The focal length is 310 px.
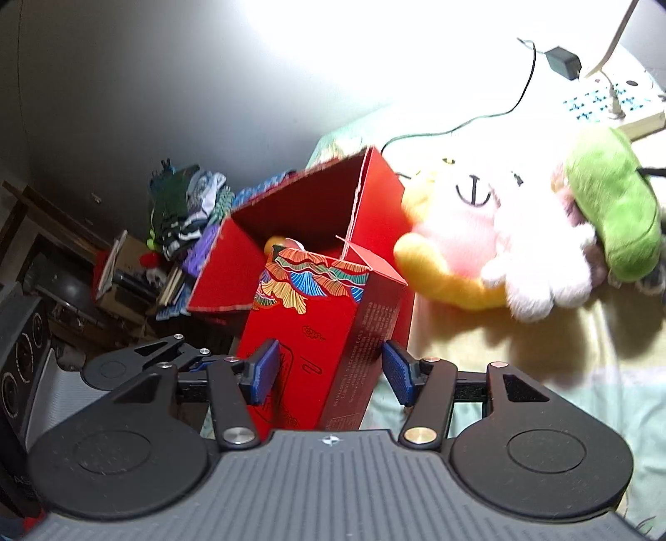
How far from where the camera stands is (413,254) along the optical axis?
24.0 cm

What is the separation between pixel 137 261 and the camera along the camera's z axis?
46.87 inches

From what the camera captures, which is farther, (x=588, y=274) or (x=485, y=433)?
(x=588, y=274)

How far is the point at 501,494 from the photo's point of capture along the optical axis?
0.037 metres

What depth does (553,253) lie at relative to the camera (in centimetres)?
18.1

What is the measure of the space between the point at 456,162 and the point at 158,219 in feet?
2.797

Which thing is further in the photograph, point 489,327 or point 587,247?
point 489,327

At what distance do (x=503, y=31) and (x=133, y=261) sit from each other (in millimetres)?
1479

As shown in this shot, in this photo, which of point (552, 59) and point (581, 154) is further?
point (552, 59)

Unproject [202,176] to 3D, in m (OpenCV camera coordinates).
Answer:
(-0.390, -0.283, 0.854)

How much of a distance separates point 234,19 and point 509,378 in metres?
0.755

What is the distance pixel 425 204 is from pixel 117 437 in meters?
0.285

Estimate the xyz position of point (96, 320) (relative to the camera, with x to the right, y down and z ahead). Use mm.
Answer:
(-2743, 581, 2823)

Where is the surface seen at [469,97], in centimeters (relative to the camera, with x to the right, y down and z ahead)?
(24.7, -31.1, 45.8)

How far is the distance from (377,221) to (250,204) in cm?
24.4

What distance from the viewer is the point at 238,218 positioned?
0.501m

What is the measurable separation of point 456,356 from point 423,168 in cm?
19.3

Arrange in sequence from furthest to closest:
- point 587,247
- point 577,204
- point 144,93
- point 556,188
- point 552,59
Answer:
point 144,93, point 552,59, point 556,188, point 577,204, point 587,247

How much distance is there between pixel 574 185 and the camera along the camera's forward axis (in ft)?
0.612

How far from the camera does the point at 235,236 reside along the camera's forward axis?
499mm

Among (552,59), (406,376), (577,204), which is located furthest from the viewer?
(552,59)

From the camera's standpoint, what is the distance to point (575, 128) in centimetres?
25.3

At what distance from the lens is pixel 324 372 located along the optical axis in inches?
4.80
